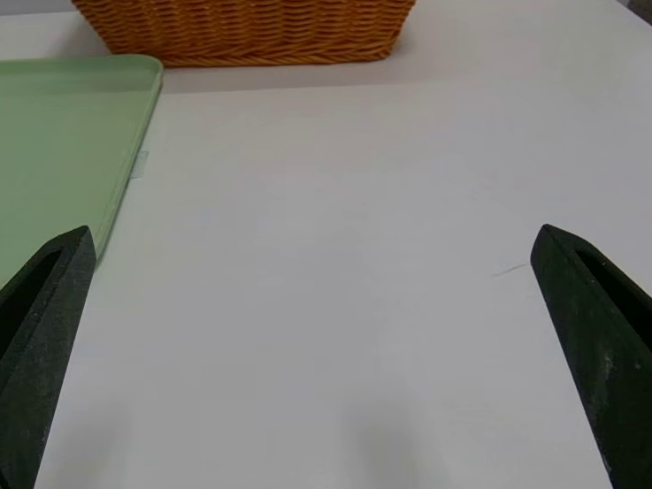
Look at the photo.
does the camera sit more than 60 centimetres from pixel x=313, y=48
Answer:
no
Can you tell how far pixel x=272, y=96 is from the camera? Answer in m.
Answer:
Close to 0.411 metres.
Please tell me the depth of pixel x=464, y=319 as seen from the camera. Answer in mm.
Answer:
Approximately 247 millimetres.
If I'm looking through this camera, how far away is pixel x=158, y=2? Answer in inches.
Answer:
Close to 15.9 inches.
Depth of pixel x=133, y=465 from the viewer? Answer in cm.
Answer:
That's 19.0 centimetres.
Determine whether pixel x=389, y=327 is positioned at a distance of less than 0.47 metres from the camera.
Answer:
yes
